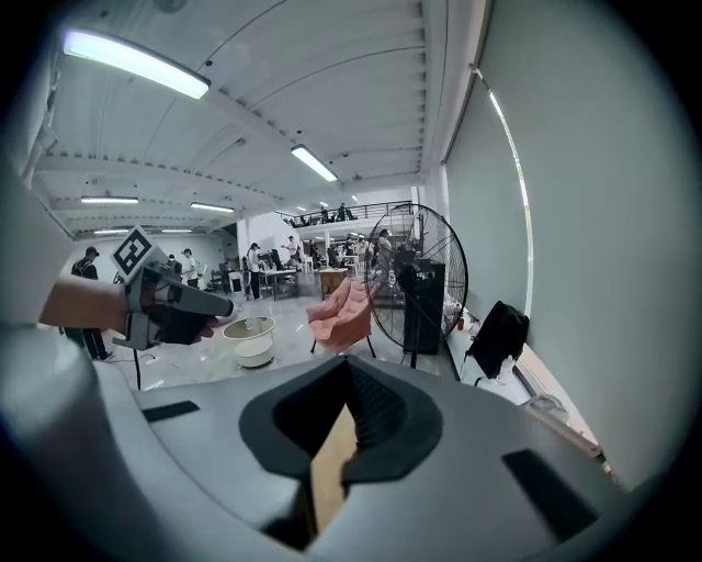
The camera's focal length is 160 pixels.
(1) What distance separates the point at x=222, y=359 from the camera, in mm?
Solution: 1800 mm
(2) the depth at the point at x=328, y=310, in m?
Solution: 2.038 m
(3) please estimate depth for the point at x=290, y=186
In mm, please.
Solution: 3798 mm
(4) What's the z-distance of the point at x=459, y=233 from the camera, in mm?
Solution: 2061 mm
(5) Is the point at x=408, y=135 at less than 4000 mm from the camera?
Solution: yes
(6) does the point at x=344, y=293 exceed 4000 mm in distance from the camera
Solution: no
